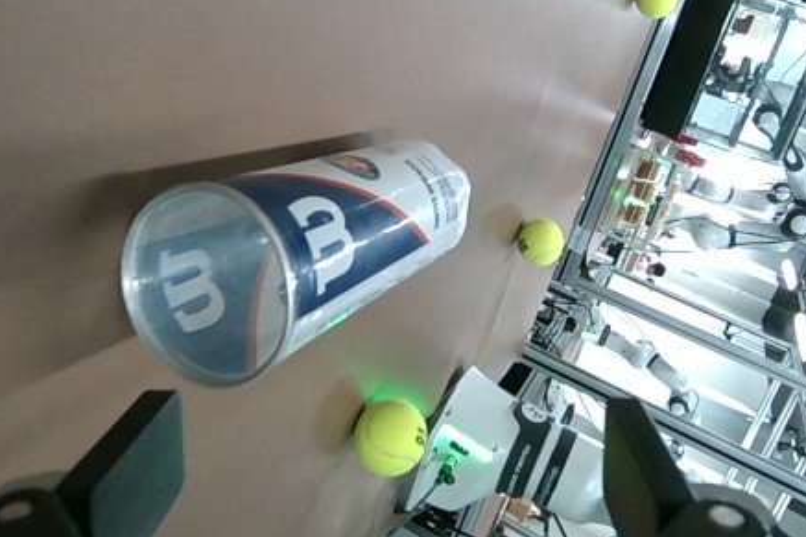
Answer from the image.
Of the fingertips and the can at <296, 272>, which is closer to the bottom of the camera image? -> The fingertips
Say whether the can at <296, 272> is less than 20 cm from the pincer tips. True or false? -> True
